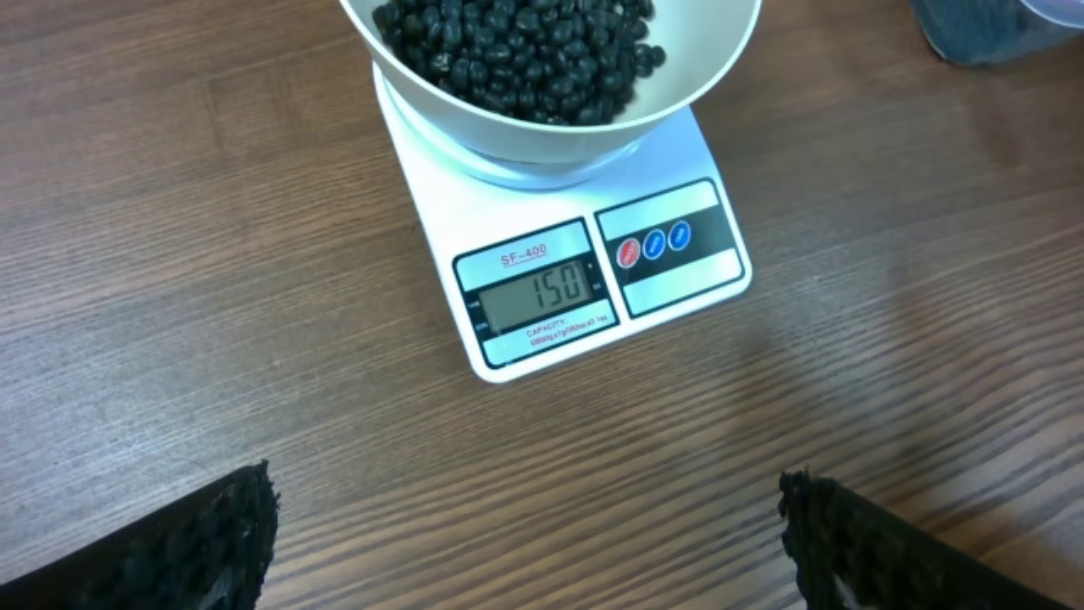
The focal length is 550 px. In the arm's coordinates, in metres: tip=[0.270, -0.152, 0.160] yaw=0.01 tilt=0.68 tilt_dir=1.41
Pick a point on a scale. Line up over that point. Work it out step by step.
Scale: at (588, 251)
Spot straight below the gripper: (492, 453)
Error right in the image ≈ 0.043 m
Error up in the image ≈ 0.095 m
Image right, in the arm's axes = (cos(yaw), sin(yaw)) = (cos(0.01), sin(0.01)) = (1.000, 0.010)
Image up, in the arm's axes = (-sin(yaw), cos(yaw)) = (-0.010, 1.000)
Move = error right * image right + error up * image up = 0.043 * (1.000, 0.010) + 0.095 * (-0.010, 1.000) = (0.042, 0.095) m
Target = tip + move = (0.270, -0.152) + (0.042, 0.095) = (0.312, -0.057) m
Distance to move = sqrt(0.042^2 + 0.095^2) = 0.104 m
Lined up to begin with (within 0.02 m)? 0.104 >= 0.02, so no
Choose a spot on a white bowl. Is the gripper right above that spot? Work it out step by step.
White bowl: at (702, 27)
Spot straight below the gripper: (492, 453)
Error right in the image ≈ 0.084 m
Error up in the image ≈ 0.184 m
Image right, in the arm's axes = (cos(yaw), sin(yaw)) = (cos(0.01), sin(0.01)) = (1.000, 0.010)
Image up, in the arm's axes = (-sin(yaw), cos(yaw)) = (-0.010, 1.000)
Move = error right * image right + error up * image up = 0.084 * (1.000, 0.010) + 0.184 * (-0.010, 1.000) = (0.082, 0.185) m
Target = tip + move = (0.270, -0.152) + (0.082, 0.185) = (0.352, 0.033) m
Distance to move = sqrt(0.082^2 + 0.185^2) = 0.202 m
Lined up (within 0.02 m)? 0.202 >= 0.02, so no
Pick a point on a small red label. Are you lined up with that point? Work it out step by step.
Small red label: at (630, 246)
Spot straight below the gripper: (492, 453)
Error right in the image ≈ 0.065 m
Error up in the image ≈ 0.099 m
Image right, in the arm's axes = (cos(yaw), sin(yaw)) = (cos(0.01), sin(0.01)) = (1.000, 0.010)
Image up, in the arm's axes = (-sin(yaw), cos(yaw)) = (-0.010, 1.000)
Move = error right * image right + error up * image up = 0.065 * (1.000, 0.010) + 0.099 * (-0.010, 1.000) = (0.064, 0.100) m
Target = tip + move = (0.270, -0.152) + (0.064, 0.100) = (0.334, -0.052) m
Distance to move = sqrt(0.064^2 + 0.100^2) = 0.119 m
Lined up (within 0.02 m)? 0.119 >= 0.02, so no
